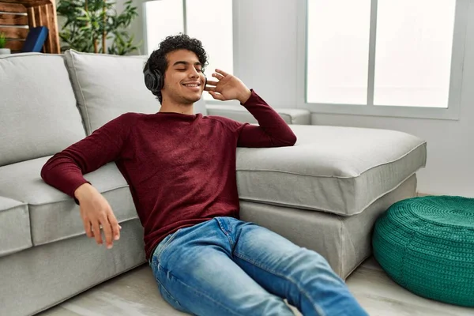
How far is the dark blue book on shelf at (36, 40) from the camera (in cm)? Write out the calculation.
Edge pixels: (41, 26), (30, 52)
Actual size ≈ 19.3 cm
Size in the image = √((41 − 30)² + (52 − 26)²) = 28 px
Focal length ≈ 460 px
Depth = focal length × actual size / size in the image = 460 × 19.3 / 28 = 317.1 cm
